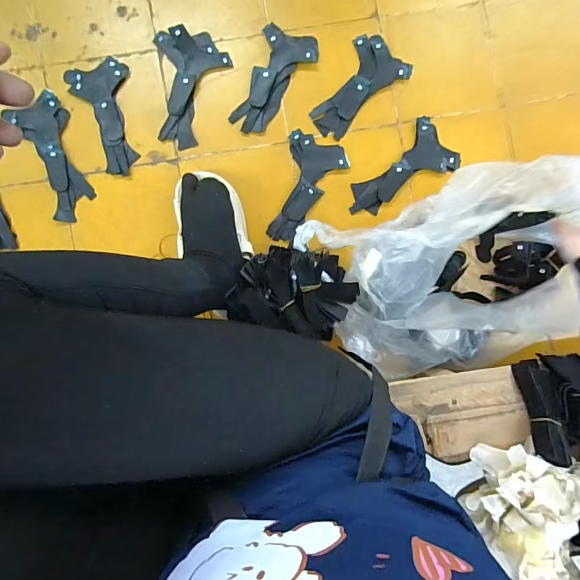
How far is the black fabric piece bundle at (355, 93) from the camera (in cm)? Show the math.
Opposite edges: (311, 120), (390, 52)
True size ≈ 18.3 cm
Size in pixels = √((390 − 311)² + (120 − 52)²) = 104 px
Focal length ≈ 390 px
Distance = focal length × true size ÷ size in pixels = 390 × 18.3 ÷ 104 = 68.6 cm
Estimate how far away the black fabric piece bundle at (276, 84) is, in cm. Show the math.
Opposite edges: (294, 36), (255, 133)
True size ≈ 18.2 cm
Size in pixels = √((294 − 255)² + (133 − 36)²) = 105 px
Distance = focal length × true size ÷ size in pixels = 390 × 18.2 ÷ 105 = 67.6 cm
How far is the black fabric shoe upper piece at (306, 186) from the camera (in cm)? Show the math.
Opposite edges: (311, 134), (285, 242)
True size ≈ 19.0 cm
Size in pixels = √((311 − 285)² + (242 − 134)²) = 111 px
Distance = focal length × true size ÷ size in pixels = 390 × 19.0 ÷ 111 = 66.8 cm
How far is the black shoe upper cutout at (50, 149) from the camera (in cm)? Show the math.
Opposite edges: (17, 109), (74, 223)
True size ≈ 21.1 cm
Size in pixels = √((74 − 17)² + (223 − 109)²) = 127 px
Distance = focal length × true size ÷ size in pixels = 390 × 21.1 ÷ 127 = 64.8 cm
